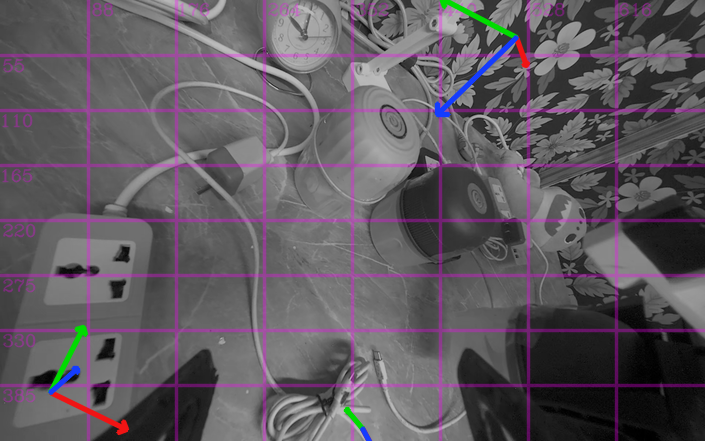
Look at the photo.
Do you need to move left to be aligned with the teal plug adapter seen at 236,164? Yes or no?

Yes.

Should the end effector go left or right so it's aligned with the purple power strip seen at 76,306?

Left.

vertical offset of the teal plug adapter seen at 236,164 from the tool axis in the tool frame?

1.5 inches up.

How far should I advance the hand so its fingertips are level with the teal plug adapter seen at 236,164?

5.0 inches.

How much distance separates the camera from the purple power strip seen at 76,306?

5.1 inches.

